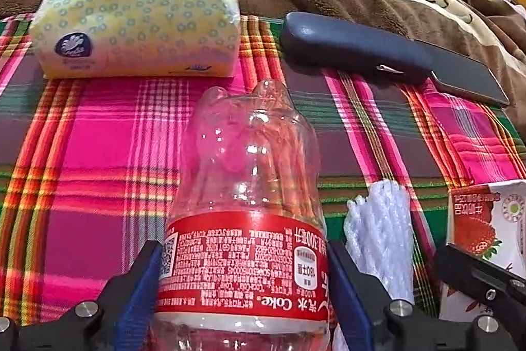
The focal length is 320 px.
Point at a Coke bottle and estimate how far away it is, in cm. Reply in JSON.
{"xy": [242, 315], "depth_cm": 8.1}
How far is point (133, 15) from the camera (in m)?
0.16
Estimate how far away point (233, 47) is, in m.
0.19
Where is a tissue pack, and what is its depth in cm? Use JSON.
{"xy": [121, 21], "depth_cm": 16.2}
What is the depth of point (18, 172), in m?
0.14
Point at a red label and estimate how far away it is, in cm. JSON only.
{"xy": [253, 264], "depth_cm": 8.9}
